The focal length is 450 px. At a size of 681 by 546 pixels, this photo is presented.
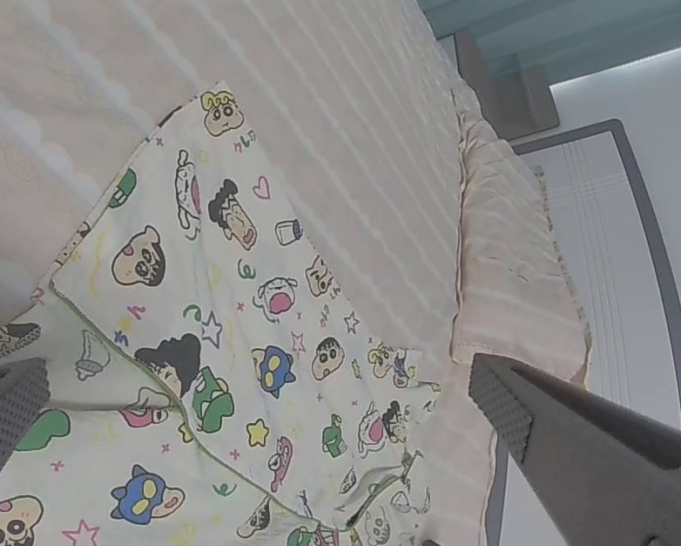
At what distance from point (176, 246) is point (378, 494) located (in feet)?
1.212

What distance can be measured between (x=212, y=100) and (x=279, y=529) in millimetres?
379

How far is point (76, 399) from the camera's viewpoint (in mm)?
237

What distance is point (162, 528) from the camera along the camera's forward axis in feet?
0.936

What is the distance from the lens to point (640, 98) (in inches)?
53.94

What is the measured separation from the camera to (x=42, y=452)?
21.6 cm

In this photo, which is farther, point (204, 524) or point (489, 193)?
point (489, 193)

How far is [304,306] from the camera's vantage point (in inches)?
17.66

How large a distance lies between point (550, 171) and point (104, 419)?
1443 mm

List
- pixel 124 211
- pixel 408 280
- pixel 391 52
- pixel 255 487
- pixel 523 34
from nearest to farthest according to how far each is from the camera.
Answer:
pixel 124 211, pixel 255 487, pixel 408 280, pixel 391 52, pixel 523 34

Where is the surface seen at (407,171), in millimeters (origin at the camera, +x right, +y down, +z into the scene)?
(117, -168, 760)

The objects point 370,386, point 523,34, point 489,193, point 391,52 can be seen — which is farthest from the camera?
point 523,34

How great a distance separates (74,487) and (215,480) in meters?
0.116

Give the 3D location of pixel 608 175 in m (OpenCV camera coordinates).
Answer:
(0.816, -0.247, 1.269)

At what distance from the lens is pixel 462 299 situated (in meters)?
0.891

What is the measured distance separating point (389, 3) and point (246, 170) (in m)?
0.710

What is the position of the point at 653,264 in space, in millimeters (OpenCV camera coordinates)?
(808, 21, 1087)

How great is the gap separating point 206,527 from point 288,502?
0.098 metres

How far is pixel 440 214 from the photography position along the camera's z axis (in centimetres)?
87.8

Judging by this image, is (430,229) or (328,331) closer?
(328,331)

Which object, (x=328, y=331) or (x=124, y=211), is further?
(x=328, y=331)

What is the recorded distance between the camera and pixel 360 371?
529 mm

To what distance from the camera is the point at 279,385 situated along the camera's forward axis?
40.7 cm
